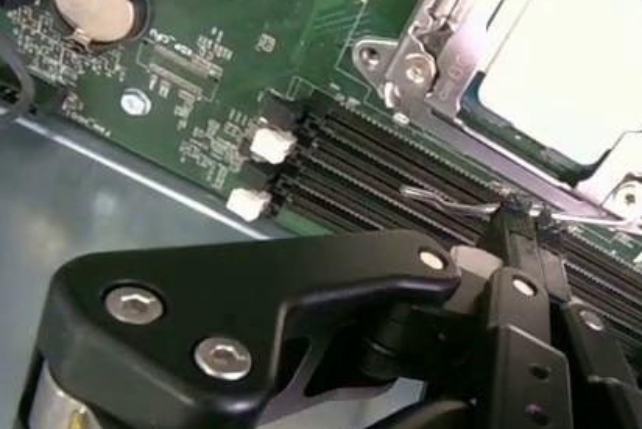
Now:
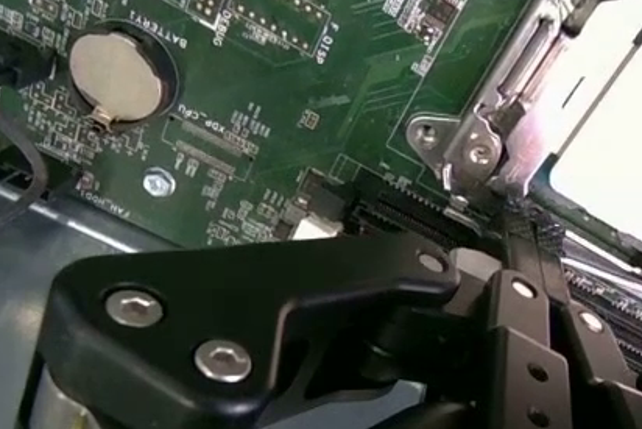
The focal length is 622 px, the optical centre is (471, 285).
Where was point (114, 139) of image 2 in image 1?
[94, 62]
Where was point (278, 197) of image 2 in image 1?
[241, 116]
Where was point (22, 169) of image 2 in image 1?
[12, 85]
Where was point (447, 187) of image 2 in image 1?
[390, 105]
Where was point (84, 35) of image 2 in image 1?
out of view
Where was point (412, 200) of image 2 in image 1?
[360, 119]
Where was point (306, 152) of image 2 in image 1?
[264, 73]
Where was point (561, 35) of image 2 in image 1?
out of view
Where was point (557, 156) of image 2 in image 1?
[484, 74]
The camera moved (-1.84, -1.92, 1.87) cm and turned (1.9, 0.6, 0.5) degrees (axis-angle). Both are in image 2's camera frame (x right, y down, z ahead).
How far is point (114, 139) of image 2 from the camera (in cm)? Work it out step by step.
Same point in image 1: (94, 62)
Lens distortion: small
Without the rotation = (94, 62) rotated by (-1.9, -0.6, -0.5) degrees = (87, 87)
Parallax in y = 87 - 139 = -52 px
Pixels from centre = 87 - 285 = -198 px
Depth = (focal length * move down - pixels from centre * move ahead) / parallax = (622 * (-1.92) - (-198) * 1.87) / (-52) = (-1194.24 - (-370.26)) / (-52) = -823.98 / (-52) = 15.8 cm
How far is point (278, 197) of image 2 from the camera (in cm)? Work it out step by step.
Same point in image 1: (241, 116)
Lens distortion: small
Without the rotation = (241, 116) rotated by (-1.9, -0.6, -0.5) degrees = (234, 139)
Parallax in y = 139 - 197 = -58 px
Pixels from centre = 139 - 285 = -146 px
Depth = (focal length * move down - pixels from centre * move ahead) / parallax = (622 * (-1.92) - (-146) * 1.87) / (-58) = (-1194.24 - (-273.02)) / (-58) = -921.22 / (-58) = 15.9 cm
